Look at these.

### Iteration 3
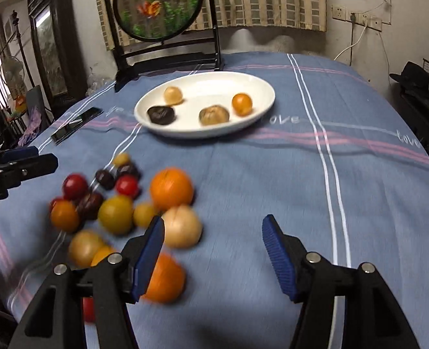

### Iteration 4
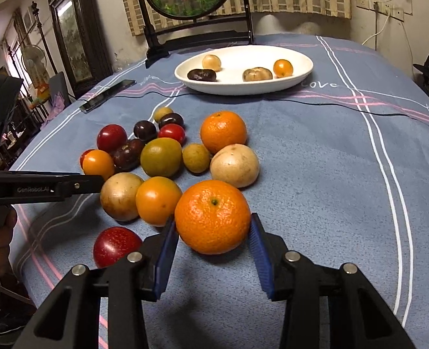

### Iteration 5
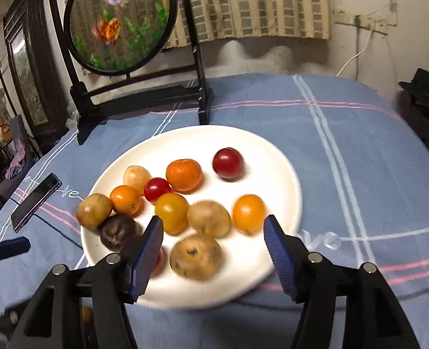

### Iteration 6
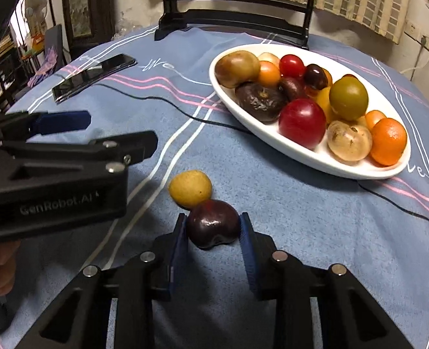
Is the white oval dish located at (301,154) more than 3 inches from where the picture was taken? yes
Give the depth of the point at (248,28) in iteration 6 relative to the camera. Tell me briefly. Maybe 14.5 inches.
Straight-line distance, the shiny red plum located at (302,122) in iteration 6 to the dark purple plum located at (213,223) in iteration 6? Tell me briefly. Somewhere around 3.9 inches.
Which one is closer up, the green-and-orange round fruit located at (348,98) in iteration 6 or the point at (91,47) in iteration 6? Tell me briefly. Looks like the green-and-orange round fruit located at (348,98) in iteration 6.
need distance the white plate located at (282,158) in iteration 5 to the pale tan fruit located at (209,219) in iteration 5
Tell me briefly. Best guess: 4.4 inches.
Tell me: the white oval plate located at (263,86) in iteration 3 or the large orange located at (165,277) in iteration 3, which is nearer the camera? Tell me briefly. That's the large orange.
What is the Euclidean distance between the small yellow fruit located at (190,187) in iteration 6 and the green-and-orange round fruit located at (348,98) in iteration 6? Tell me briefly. Looks like 5.6 inches.
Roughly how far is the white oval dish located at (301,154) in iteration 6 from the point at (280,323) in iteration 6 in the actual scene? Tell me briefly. 4.1 inches
